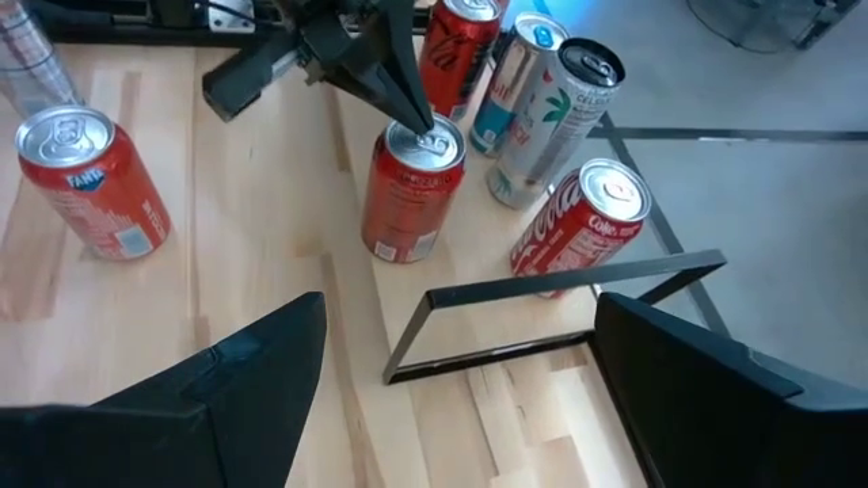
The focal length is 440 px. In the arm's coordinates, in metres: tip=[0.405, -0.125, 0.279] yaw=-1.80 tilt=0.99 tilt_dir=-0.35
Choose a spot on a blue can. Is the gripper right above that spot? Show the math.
Blue can: at (537, 34)
Where the gripper would land: (373, 474)
Offset right in the picture ≈ 0.094 m
Offset up in the picture ≈ 0.303 m
Picture right, in the arm's axes = (cos(yaw), sin(yaw)) = (cos(-1.80), sin(-1.80)) = (-0.227, -0.974)
Picture up, in the arm's axes = (-sin(yaw), cos(yaw)) = (0.974, -0.227)
Move = offset right × picture right + offset up × picture up = 0.094 × (-0.227, -0.974) + 0.303 × (0.974, -0.227) = (0.274, -0.160) m
Target = tip + move = (0.405, -0.125) + (0.274, -0.160) = (0.679, -0.285) m
Length of the move = √(0.274² + (-0.160)²) = 0.317 m
Lined up (within 0.02 m)? 0.317 ≥ 0.02, so no
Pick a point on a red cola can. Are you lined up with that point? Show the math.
Red cola can: at (589, 218)
Where the gripper would land: (373, 474)
Offset right in the picture ≈ 0.119 m
Offset up in the picture ≈ 0.137 m
Picture right, in the arm's axes = (cos(yaw), sin(yaw)) = (cos(-1.80), sin(-1.80)) = (-0.227, -0.974)
Picture up, in the arm's axes = (-sin(yaw), cos(yaw)) = (0.974, -0.227)
Move = offset right × picture right + offset up × picture up = 0.119 × (-0.227, -0.974) + 0.137 × (0.974, -0.227) = (0.106, -0.147) m
Target = tip + move = (0.405, -0.125) + (0.106, -0.147) = (0.511, -0.272) m
Length of the move = √(0.106² + (-0.147)²) = 0.181 m
Lined up (within 0.02 m)? 0.181 ≥ 0.02, so no
